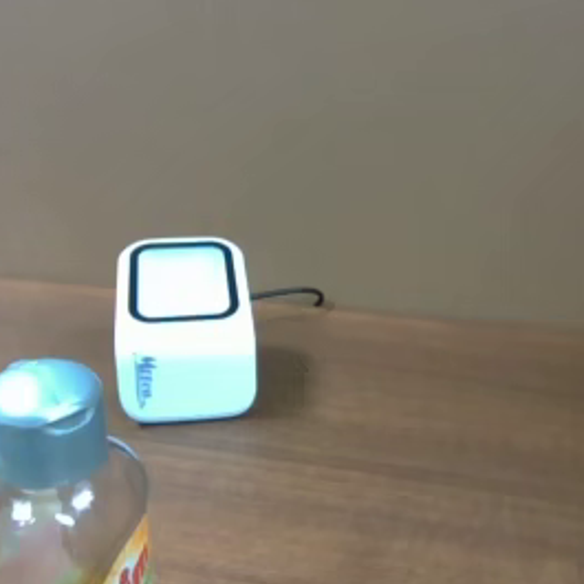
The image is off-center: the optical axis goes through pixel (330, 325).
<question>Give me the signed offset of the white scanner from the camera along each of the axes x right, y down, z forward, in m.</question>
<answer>-0.090, 0.024, 0.455</answer>
